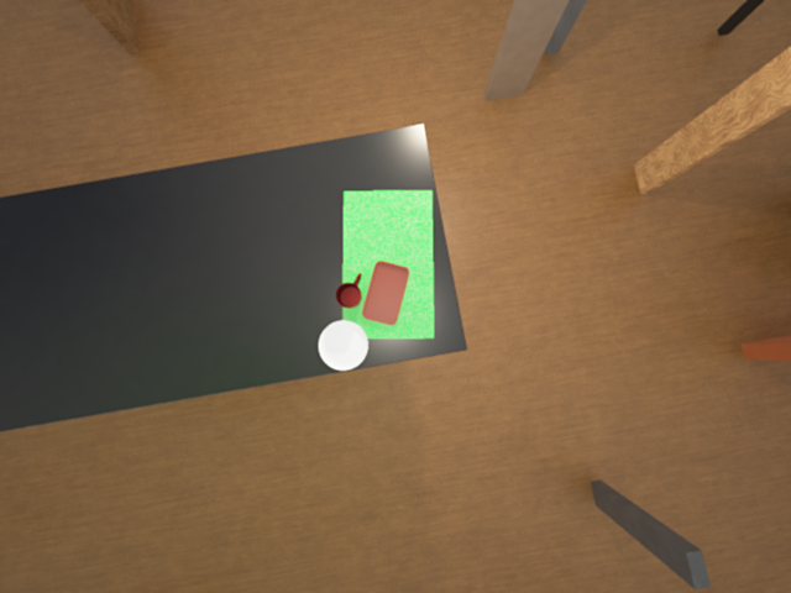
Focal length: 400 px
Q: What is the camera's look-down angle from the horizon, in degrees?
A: 84
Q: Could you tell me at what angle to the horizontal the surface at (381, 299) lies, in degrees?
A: 0
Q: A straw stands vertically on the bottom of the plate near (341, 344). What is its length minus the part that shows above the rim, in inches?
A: 0.4
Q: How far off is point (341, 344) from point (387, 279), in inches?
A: 8.8
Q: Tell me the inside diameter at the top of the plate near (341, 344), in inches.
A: 5.3
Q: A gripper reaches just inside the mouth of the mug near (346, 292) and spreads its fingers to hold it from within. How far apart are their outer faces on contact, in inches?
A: 2.7
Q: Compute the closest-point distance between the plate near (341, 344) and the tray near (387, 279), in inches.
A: 1.1
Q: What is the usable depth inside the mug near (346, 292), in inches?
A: 2.2
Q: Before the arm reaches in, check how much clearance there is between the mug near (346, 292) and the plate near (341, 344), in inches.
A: 1.4
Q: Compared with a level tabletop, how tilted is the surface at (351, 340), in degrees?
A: 0
